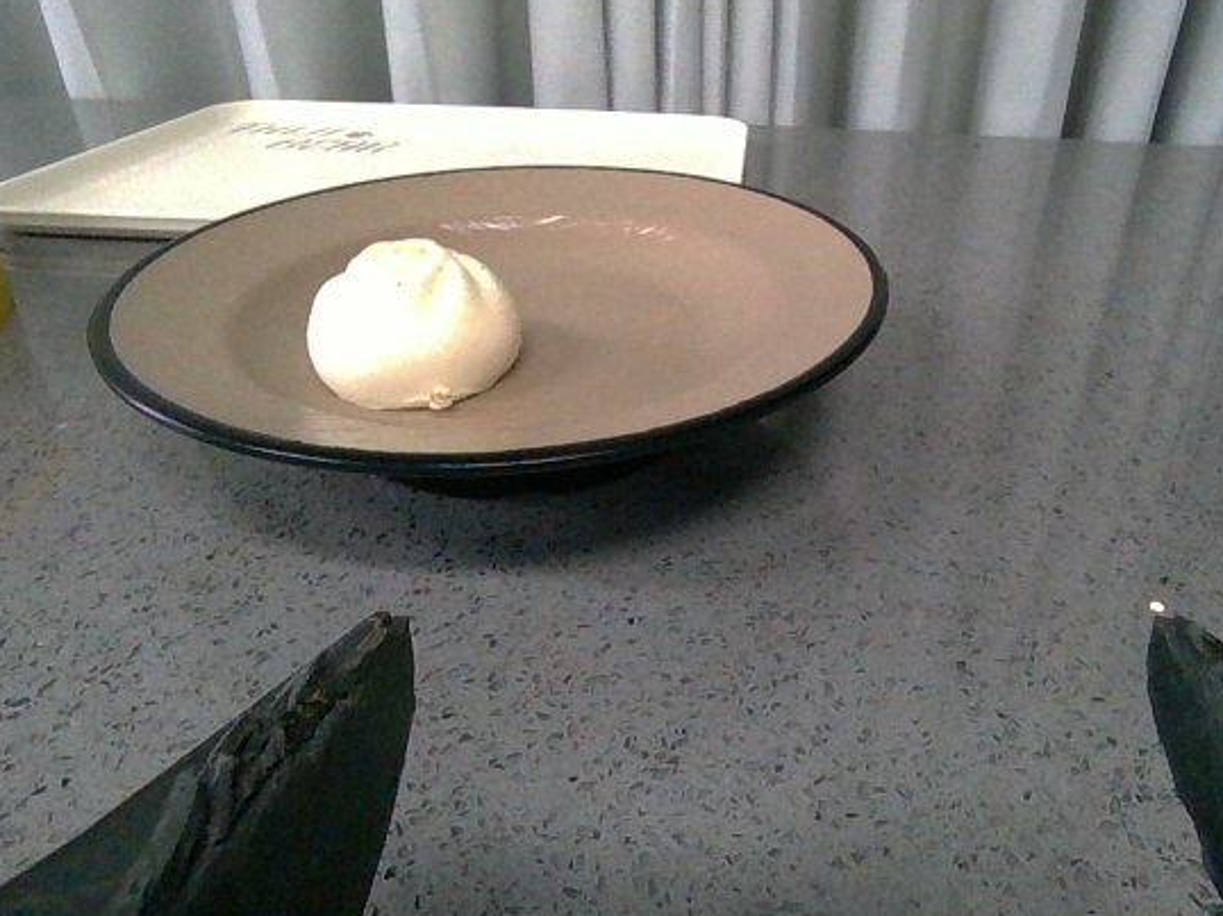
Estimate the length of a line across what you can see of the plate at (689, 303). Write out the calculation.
Actual size ≈ 20.1 cm
Opposite edges: (89, 336), (884, 309)
Size in pixels = √((884 - 89)² + (336 - 309)²) = 795 px
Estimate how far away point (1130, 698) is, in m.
0.189
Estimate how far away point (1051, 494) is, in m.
0.257
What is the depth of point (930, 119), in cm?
70.1
